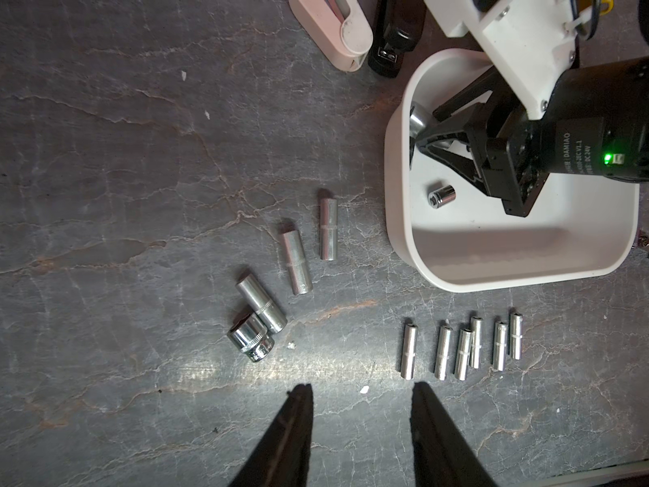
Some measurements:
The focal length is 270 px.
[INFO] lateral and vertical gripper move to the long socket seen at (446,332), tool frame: right: 3.3 inches, down: 4.2 inches
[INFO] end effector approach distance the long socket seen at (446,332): 5.5 inches
